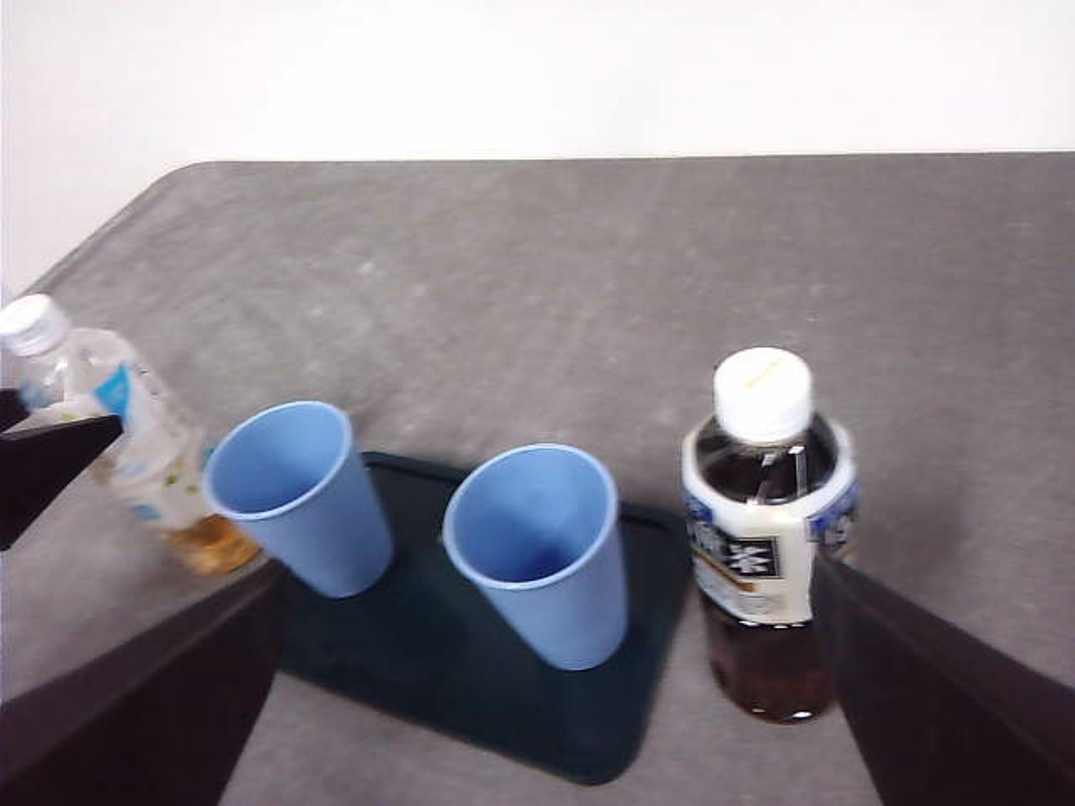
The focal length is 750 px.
Question: What would you say the width of the blue cup at <286, 477> is (inches)?
Answer: The width across the blue cup at <286, 477> works out to 2.8 in.

